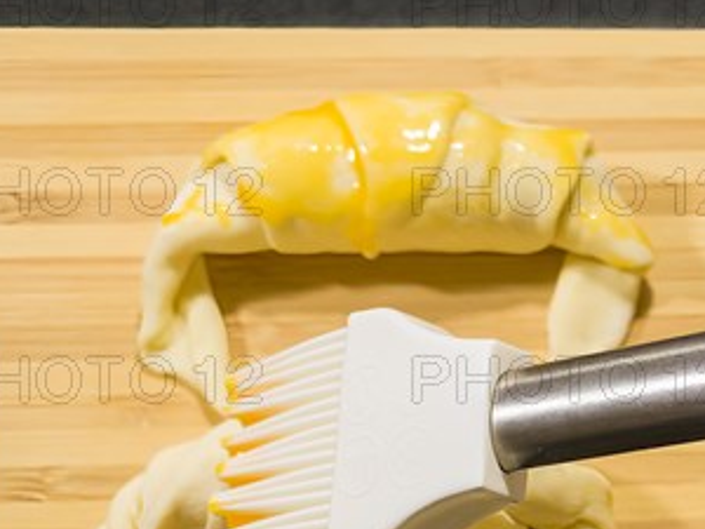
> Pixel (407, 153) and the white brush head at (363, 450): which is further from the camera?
pixel (407, 153)
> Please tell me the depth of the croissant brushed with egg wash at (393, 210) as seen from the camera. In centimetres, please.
approximately 39.5 centimeters
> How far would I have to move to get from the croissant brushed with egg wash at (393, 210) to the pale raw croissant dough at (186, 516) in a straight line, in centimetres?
approximately 7.0 centimeters
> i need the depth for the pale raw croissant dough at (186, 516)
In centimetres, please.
approximately 38.1 centimeters
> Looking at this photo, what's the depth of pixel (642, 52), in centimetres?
approximately 42.2 centimeters
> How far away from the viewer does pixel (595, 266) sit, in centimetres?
approximately 40.4 centimeters
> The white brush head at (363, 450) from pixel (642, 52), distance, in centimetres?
approximately 12.8 centimeters
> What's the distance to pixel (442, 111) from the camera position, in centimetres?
approximately 39.7 centimeters
